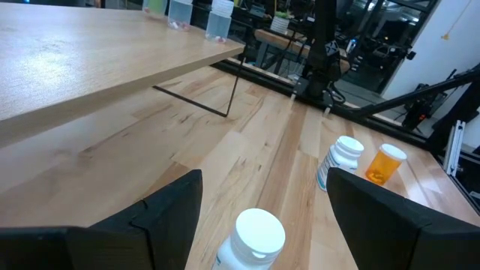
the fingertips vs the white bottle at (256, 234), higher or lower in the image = higher
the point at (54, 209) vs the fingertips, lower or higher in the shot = lower
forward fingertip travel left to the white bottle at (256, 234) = 4 cm
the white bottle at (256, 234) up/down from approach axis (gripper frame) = down 7 cm
